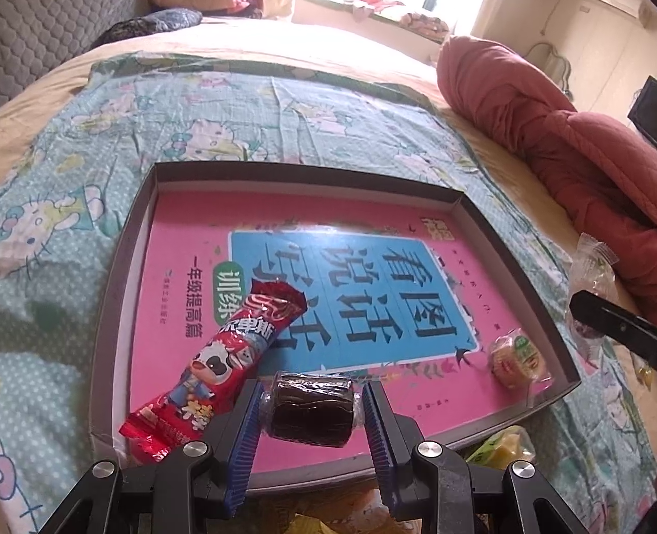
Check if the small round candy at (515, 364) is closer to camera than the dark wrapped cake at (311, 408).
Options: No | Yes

No

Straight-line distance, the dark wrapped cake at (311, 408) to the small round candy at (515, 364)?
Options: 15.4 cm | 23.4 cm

15.4 cm

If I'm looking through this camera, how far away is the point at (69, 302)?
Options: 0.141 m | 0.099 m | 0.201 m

0.141 m

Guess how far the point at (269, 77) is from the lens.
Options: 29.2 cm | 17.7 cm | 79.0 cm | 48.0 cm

48.0 cm

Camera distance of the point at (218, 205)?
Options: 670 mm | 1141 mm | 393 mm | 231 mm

231 mm

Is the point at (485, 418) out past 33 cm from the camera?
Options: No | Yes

No

